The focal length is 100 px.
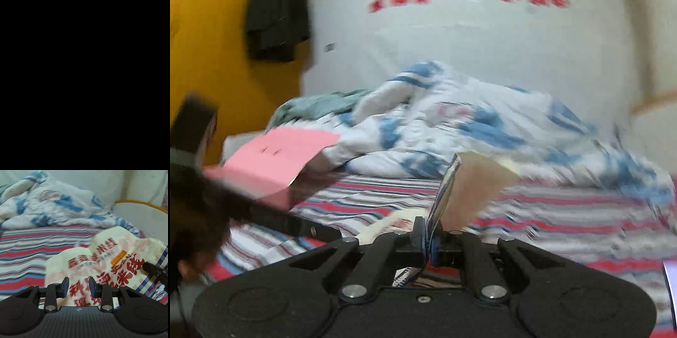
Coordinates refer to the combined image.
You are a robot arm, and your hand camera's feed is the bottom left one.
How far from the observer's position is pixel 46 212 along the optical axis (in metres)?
0.582

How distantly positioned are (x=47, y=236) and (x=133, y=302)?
1.553ft

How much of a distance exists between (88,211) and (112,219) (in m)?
0.227

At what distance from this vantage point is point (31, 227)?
1.727 feet

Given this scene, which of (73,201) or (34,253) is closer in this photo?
(34,253)

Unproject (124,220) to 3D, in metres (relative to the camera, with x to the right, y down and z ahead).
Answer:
(0.374, -0.311, 0.802)

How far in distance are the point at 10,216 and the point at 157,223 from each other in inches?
55.13

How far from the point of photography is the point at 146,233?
0.969 metres

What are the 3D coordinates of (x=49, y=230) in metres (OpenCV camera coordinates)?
(-0.206, -0.139, 0.539)

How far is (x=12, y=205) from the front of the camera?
0.455 m

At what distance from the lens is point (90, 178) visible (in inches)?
43.17

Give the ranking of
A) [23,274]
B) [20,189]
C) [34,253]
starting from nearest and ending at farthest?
[23,274] < [34,253] < [20,189]

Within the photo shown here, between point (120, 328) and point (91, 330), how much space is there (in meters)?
0.017

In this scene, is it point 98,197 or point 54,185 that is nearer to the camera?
point 54,185

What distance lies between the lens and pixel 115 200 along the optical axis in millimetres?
1458

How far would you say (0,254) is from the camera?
27.3 cm

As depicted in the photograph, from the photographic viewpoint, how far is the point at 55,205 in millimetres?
634
